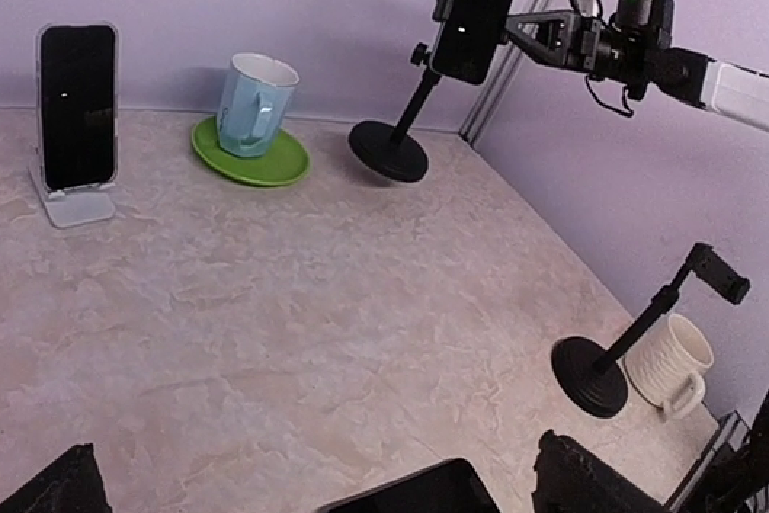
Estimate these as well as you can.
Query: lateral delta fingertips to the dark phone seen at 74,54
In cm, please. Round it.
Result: Approximately 20 cm to the left.
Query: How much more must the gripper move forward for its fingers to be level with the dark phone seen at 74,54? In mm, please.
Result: Close to 354 mm.
